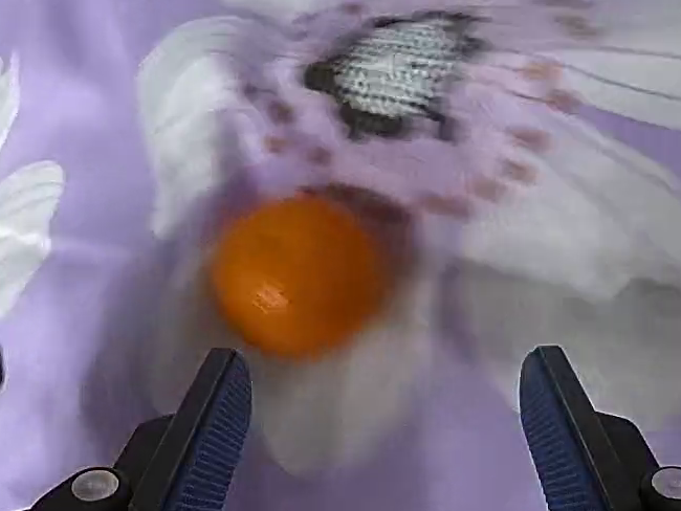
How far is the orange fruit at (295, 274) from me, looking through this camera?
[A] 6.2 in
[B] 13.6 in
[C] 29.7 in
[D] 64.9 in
A

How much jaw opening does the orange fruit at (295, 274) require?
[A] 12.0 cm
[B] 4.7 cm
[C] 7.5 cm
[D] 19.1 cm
B

